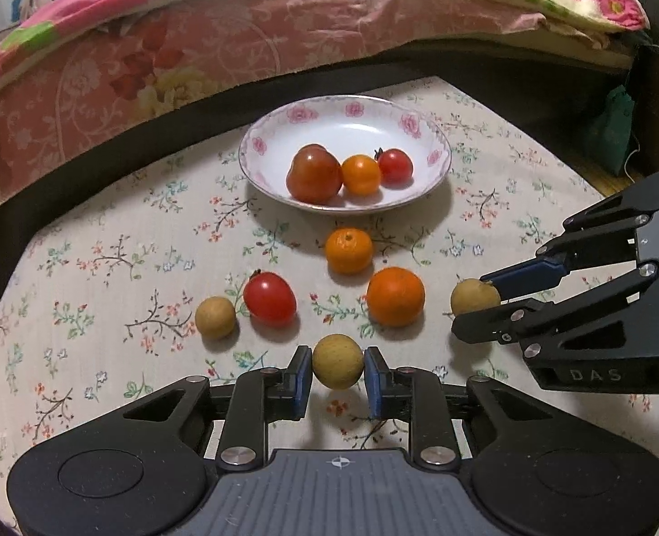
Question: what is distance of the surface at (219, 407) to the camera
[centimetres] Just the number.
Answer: 9.3

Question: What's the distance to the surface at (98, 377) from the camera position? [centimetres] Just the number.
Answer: 18.4

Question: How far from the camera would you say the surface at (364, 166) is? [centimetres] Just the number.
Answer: 25.5

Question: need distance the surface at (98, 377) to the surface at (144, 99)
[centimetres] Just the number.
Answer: 26.1

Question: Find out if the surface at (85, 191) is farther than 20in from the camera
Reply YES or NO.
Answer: NO.

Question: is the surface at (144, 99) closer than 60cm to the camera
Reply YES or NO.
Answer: YES.

